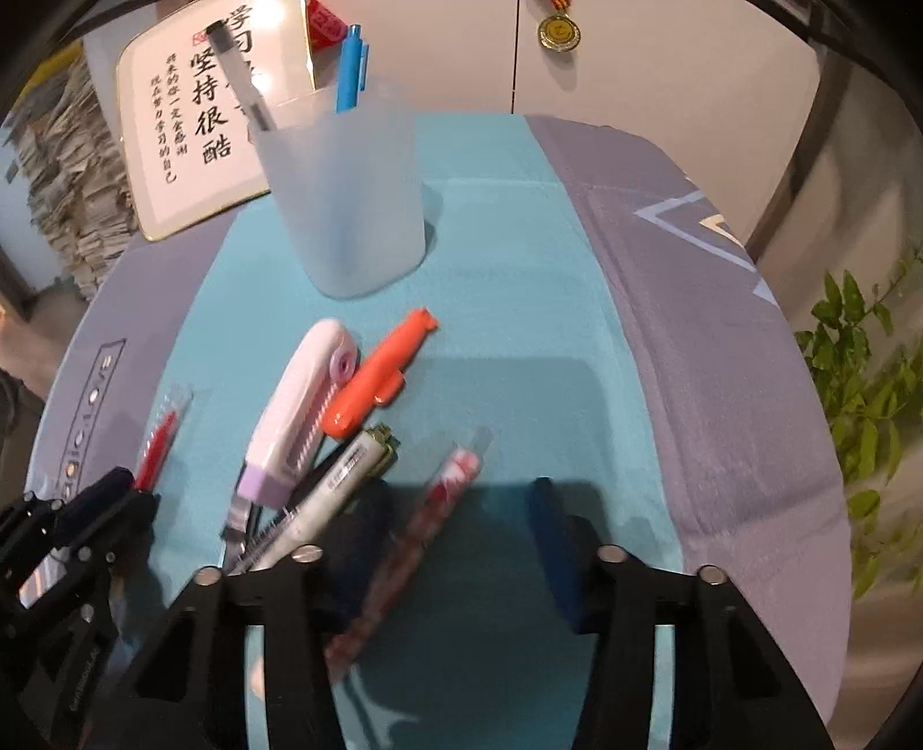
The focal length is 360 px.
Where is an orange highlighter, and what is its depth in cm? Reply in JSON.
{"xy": [380, 370], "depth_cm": 13.9}
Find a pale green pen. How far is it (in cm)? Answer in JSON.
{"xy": [340, 479], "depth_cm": 11.4}
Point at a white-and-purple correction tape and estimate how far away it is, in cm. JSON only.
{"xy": [299, 415], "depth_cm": 11.8}
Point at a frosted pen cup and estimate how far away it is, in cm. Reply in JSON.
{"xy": [347, 197], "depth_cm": 12.2}
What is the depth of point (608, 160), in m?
0.254
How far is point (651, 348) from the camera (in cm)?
15.5
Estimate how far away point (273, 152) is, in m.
0.097
